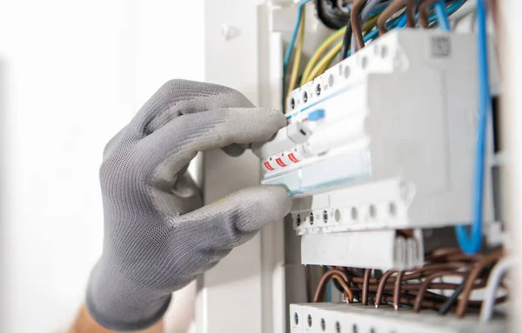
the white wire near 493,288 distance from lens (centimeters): 44.4
